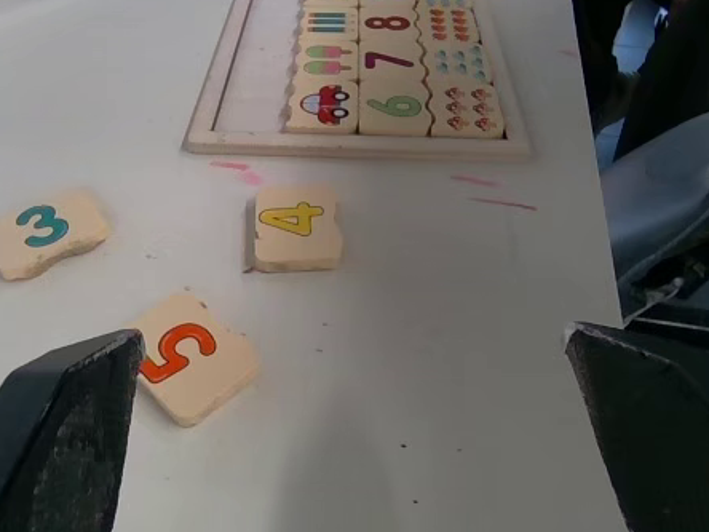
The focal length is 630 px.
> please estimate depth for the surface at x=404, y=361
about 17.6 cm
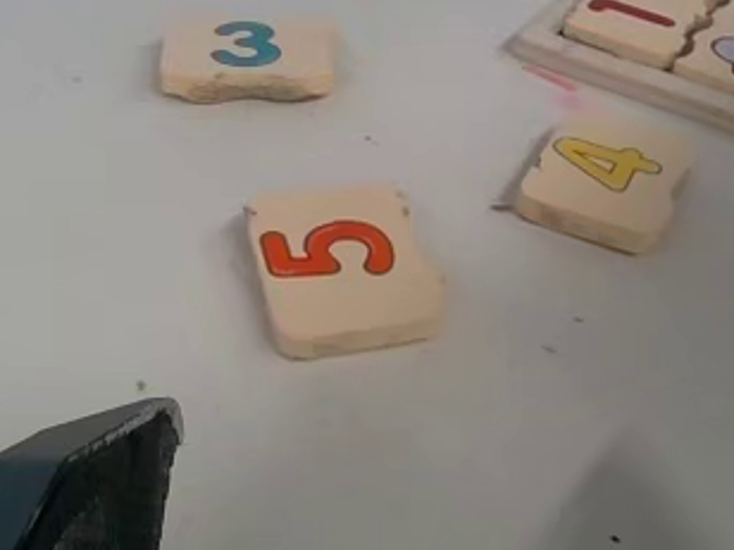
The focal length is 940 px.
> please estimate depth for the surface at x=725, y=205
about 18.3 cm
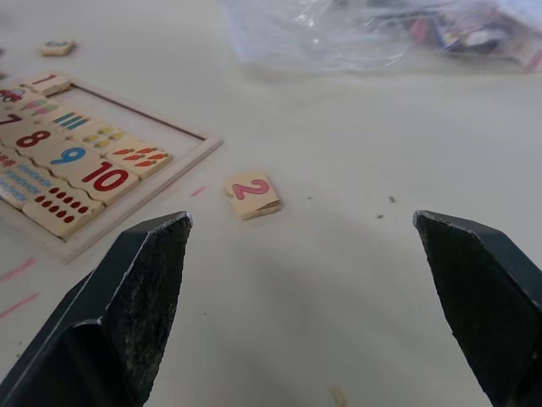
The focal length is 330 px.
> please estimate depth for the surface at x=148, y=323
about 7.0 cm
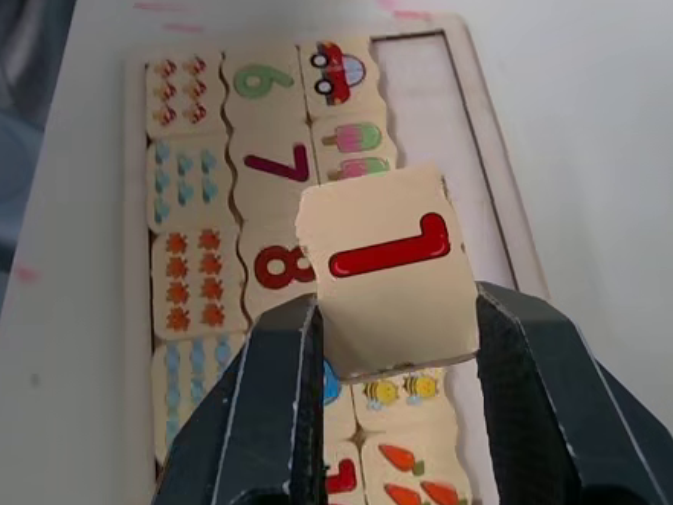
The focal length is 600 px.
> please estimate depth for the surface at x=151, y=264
about 18.8 cm
